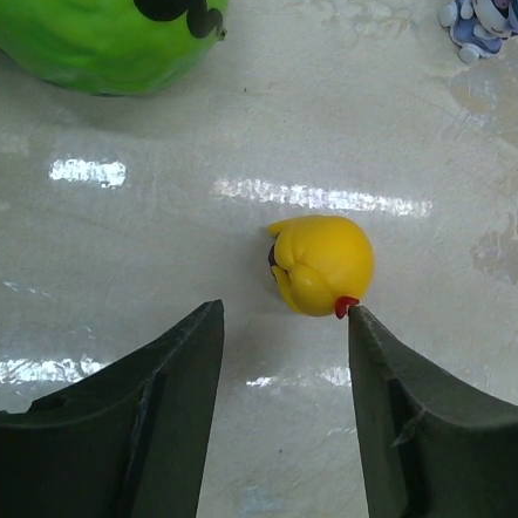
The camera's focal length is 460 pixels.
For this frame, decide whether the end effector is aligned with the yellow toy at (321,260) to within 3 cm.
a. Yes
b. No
a.

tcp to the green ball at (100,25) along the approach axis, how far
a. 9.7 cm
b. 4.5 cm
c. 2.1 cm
b.

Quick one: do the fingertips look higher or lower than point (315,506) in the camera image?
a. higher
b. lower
a.

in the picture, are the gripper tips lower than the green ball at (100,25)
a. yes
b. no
a.

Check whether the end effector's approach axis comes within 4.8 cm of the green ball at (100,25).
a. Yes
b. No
b.

